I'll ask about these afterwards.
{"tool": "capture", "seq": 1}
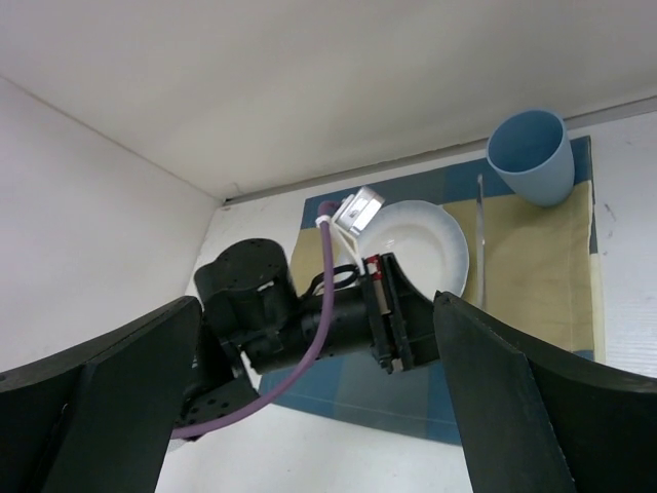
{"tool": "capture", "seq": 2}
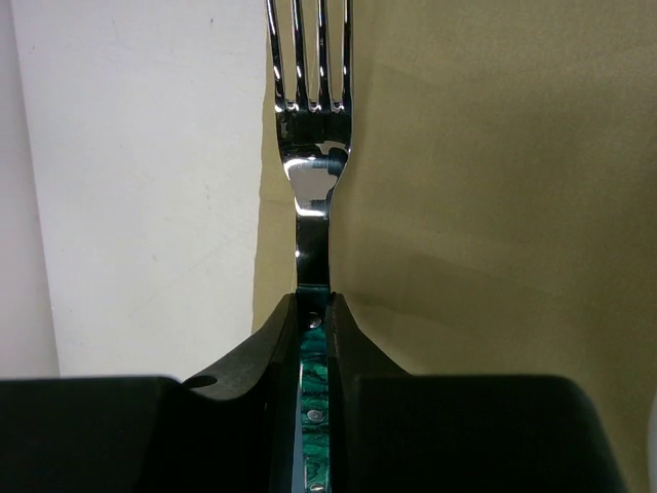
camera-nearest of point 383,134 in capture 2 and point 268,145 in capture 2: Point 383,134 in capture 2
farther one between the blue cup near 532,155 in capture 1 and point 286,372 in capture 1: Point 286,372 in capture 1
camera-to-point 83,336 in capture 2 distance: 40.6 centimeters
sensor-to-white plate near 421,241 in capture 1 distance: 55.2 centimeters
